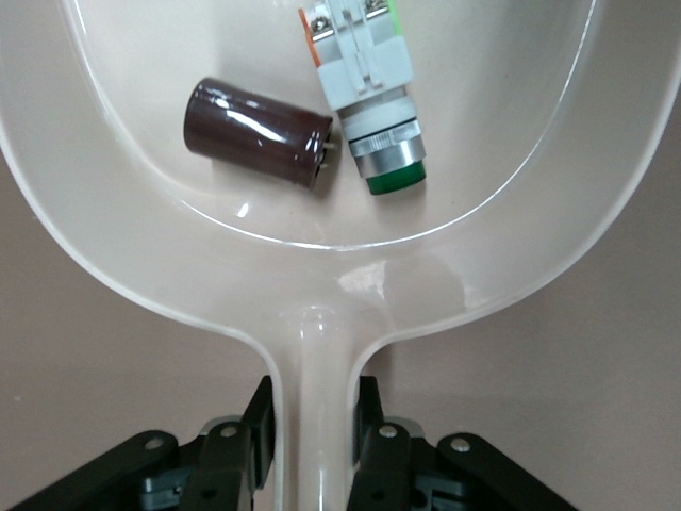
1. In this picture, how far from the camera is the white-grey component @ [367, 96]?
Roughly 0.153 m.
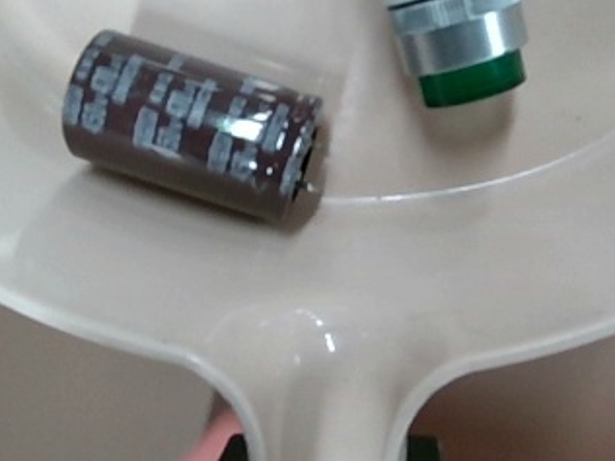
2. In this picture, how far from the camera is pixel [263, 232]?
Roughly 0.172 m.
